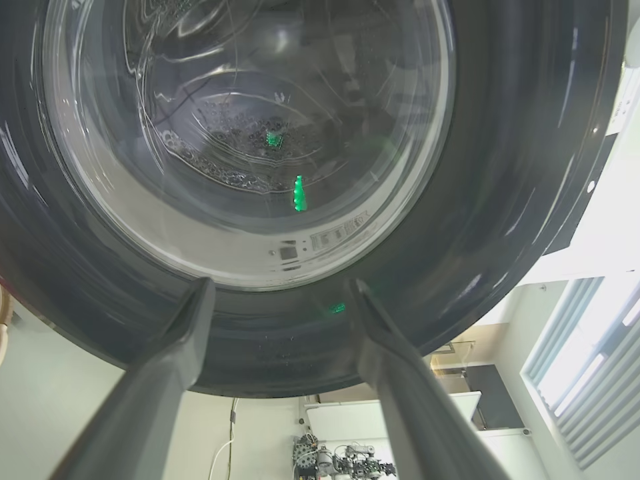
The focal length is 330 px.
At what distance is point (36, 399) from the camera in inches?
19.29

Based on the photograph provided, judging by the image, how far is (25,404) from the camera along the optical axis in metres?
0.467

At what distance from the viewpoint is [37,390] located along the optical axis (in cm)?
49.8

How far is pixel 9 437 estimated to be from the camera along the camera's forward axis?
0.428 metres

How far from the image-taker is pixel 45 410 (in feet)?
1.659

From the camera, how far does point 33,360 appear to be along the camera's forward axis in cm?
49.8
